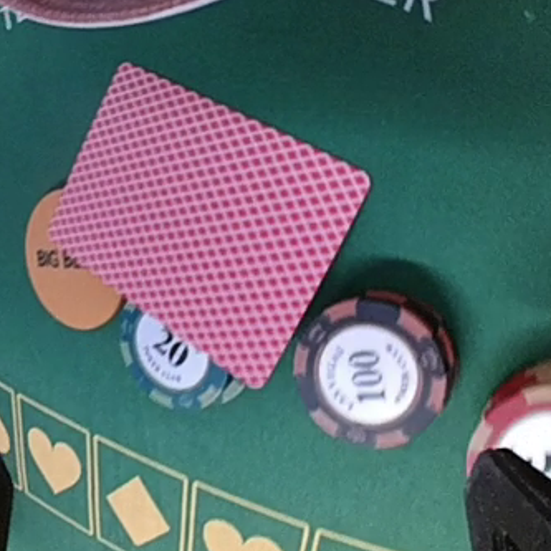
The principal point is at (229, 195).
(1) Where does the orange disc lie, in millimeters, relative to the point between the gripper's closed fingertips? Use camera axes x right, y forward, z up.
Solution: (-56, 95, 20)
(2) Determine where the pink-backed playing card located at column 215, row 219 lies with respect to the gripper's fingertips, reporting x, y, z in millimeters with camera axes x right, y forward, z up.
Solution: (-5, 60, 48)
